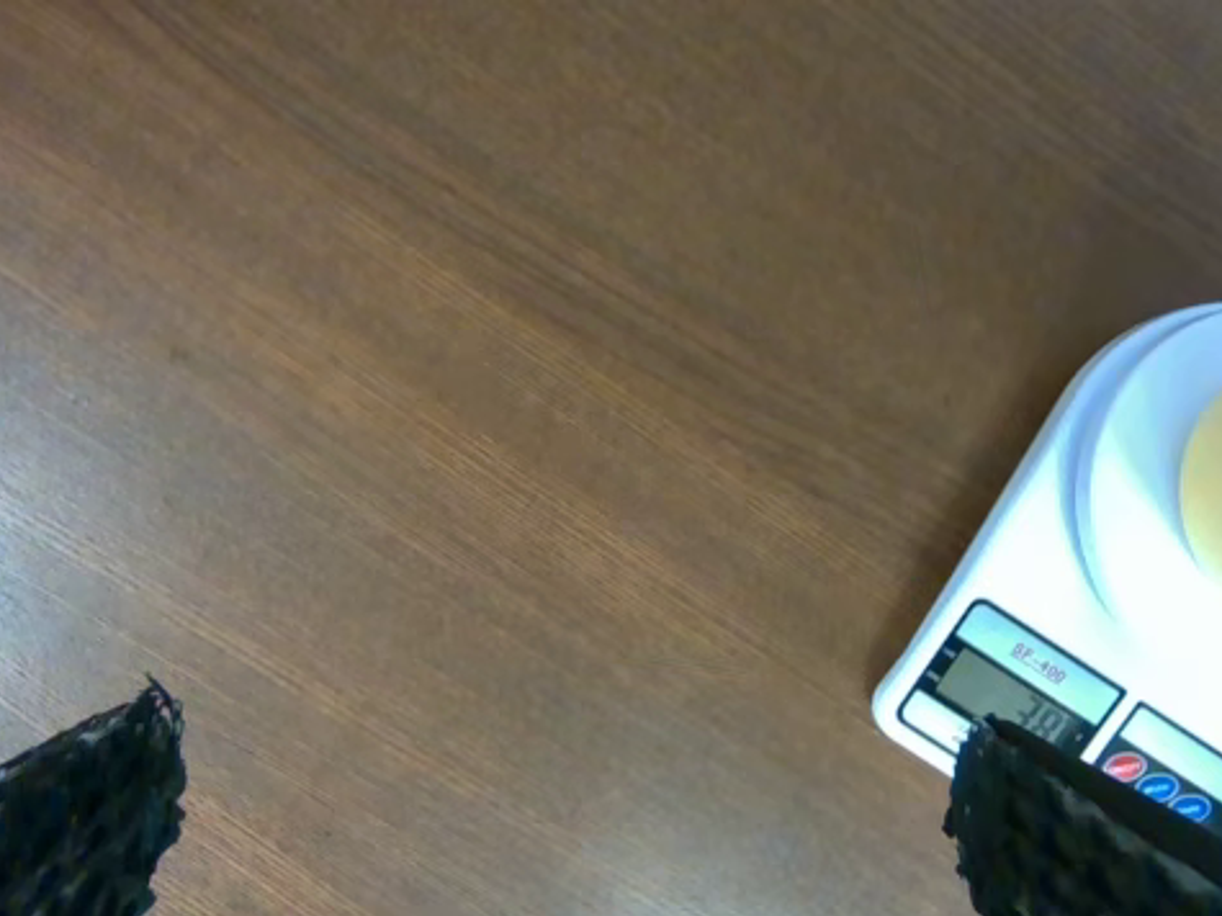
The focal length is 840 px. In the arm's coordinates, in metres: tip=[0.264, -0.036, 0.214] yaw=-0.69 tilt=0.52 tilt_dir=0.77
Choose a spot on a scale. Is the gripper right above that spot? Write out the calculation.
Scale: at (1081, 641)
Where the gripper would land: (541, 589)
Gap right in the picture ≈ 0.200 m
Gap up in the picture ≈ -0.016 m
Picture right, in the arm's axes = (cos(yaw), sin(yaw)) = (cos(-0.69), sin(-0.69)) = (0.771, -0.637)
Picture up, in the arm's axes = (-sin(yaw), cos(yaw)) = (0.637, 0.771)
Move = gap right × picture right + gap up × picture up = 0.200 × (0.771, -0.637) + (-0.016) × (0.637, 0.771) = (0.144, -0.140) m
Target = tip + move = (0.264, -0.036) + (0.144, -0.140) = (0.408, -0.176) m
Distance to move = √(0.144² + (-0.140)²) = 0.201 m
Lined up (within 0.02 m)? 0.201 ≥ 0.02, so no
